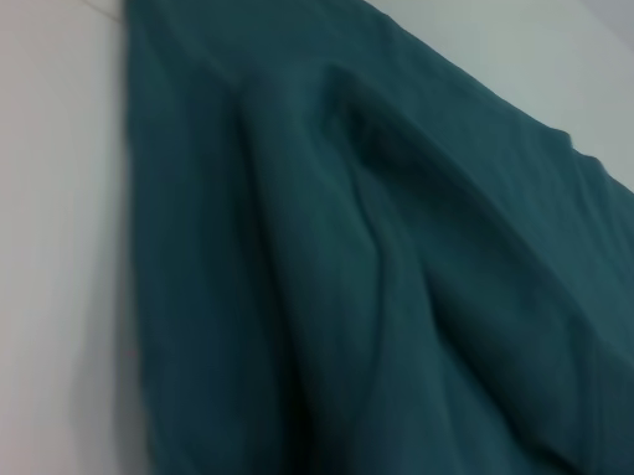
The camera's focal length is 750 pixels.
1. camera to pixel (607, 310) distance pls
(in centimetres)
Around 43.4 cm.
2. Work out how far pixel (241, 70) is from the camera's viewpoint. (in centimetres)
Around 31.8 cm.
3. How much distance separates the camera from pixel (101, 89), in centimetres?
Around 26.3 cm.
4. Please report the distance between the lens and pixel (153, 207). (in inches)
Around 9.5 in.
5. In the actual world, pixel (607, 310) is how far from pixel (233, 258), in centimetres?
Around 27.0 cm.
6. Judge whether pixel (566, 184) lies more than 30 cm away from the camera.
Yes.
